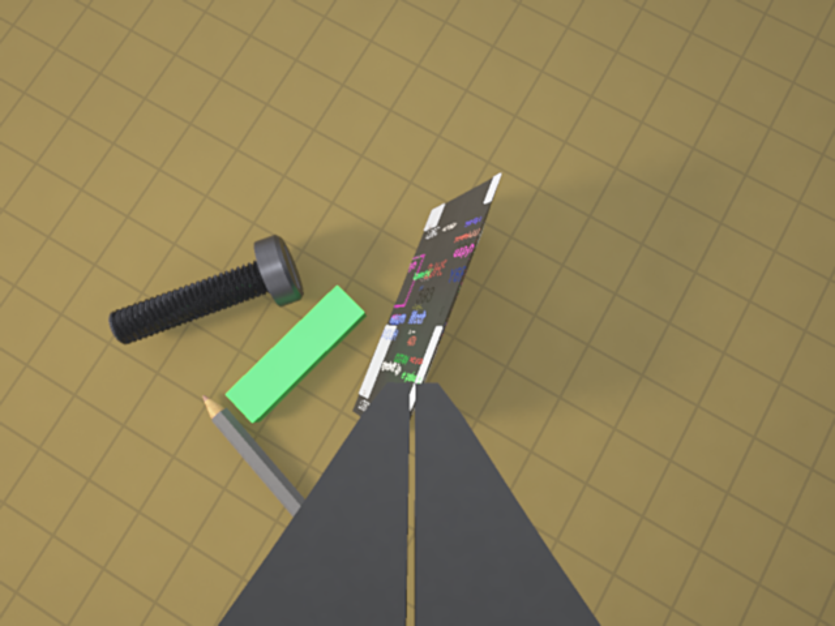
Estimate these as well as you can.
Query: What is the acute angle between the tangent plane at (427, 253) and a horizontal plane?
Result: 68 degrees
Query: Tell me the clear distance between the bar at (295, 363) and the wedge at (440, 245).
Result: 0.4in
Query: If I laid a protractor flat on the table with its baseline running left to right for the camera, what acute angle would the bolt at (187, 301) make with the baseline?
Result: 20 degrees
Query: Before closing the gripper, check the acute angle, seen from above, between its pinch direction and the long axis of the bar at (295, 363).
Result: 46 degrees
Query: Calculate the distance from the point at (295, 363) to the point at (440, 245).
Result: 3.1in
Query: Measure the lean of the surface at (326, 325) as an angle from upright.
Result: 90 degrees
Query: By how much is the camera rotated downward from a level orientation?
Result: 81 degrees
